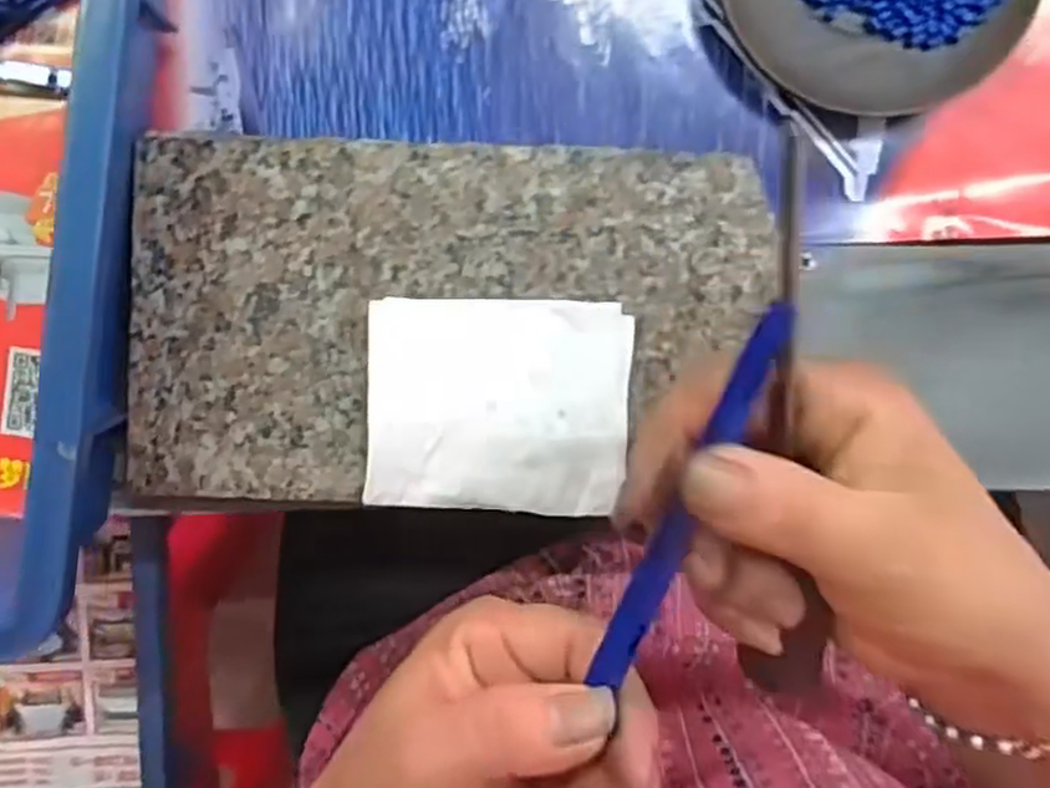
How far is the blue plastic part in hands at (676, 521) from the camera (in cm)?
20.2
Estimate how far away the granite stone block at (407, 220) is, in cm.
30.6
